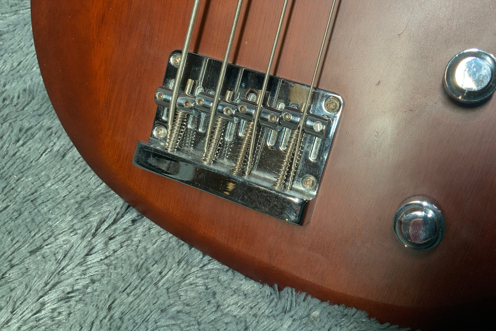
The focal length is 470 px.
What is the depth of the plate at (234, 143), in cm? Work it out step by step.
Opposite edges: (153, 97), (326, 159)
Physical size ≈ 7.7 cm
Size in pixels = √((326 − 153)² + (159 − 97)²) = 184 px
Distance from the camera = focal length × physical size ÷ size in pixels = 470 × 7.7 ÷ 184 = 19.7 cm
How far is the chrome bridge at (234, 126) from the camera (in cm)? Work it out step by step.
Opposite edges: (154, 99), (326, 160)
Physical size ≈ 7.6 cm
Size in pixels = √((326 − 154)² + (160 − 99)²) = 182 px
Distance from the camera = focal length × physical size ÷ size in pixels = 470 × 7.6 ÷ 182 = 19.6 cm
